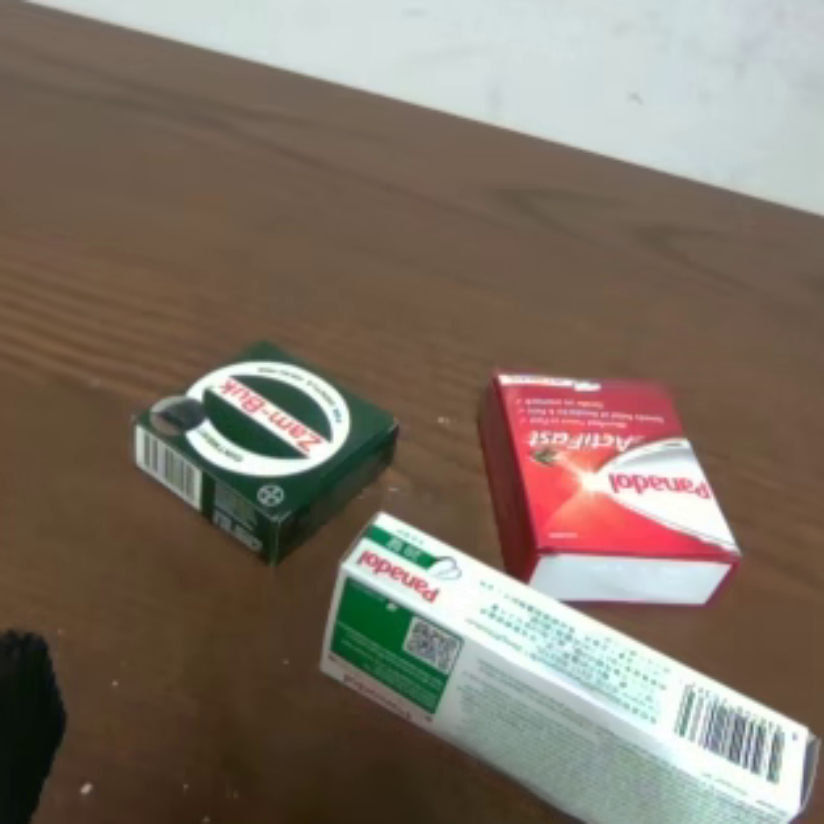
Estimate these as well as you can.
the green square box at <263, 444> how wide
0.065 m
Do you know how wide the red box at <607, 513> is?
0.077 m
